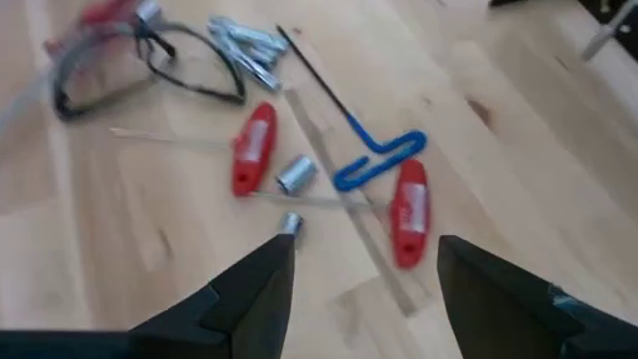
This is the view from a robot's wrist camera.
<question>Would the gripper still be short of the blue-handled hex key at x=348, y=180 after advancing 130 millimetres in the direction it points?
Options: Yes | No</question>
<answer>Yes</answer>
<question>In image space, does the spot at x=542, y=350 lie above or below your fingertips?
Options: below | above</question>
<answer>below</answer>
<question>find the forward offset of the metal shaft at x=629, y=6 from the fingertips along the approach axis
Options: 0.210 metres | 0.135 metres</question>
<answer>0.210 metres</answer>
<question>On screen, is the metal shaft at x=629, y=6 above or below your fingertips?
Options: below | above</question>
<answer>above</answer>
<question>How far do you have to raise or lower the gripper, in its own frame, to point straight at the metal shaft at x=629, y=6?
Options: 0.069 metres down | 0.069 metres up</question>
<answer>0.069 metres up</answer>
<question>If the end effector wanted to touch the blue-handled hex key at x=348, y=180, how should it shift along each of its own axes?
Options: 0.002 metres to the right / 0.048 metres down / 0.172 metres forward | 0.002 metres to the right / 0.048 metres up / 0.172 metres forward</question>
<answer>0.002 metres to the right / 0.048 metres down / 0.172 metres forward</answer>
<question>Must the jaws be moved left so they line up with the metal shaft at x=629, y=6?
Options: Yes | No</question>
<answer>No</answer>
